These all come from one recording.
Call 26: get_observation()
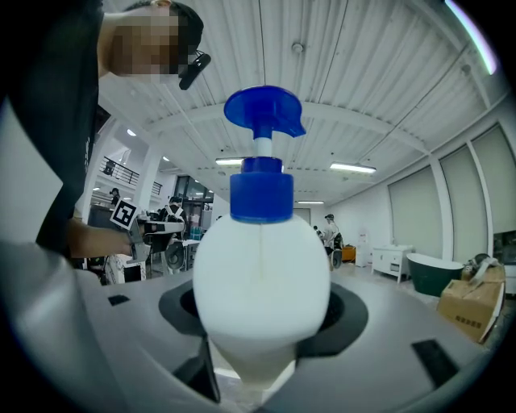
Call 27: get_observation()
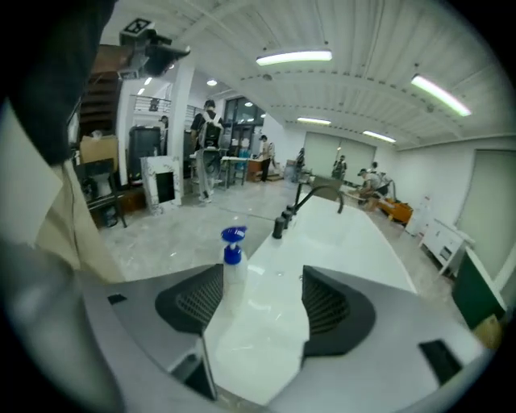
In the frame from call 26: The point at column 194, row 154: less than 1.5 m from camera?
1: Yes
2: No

2: No

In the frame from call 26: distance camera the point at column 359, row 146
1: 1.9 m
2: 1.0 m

1: 1.9 m

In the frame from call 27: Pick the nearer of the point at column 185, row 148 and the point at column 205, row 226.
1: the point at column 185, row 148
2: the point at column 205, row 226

2: the point at column 205, row 226

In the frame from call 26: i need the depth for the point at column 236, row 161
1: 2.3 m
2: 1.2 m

1: 2.3 m

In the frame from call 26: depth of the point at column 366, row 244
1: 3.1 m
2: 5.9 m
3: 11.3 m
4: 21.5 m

1: 3.1 m

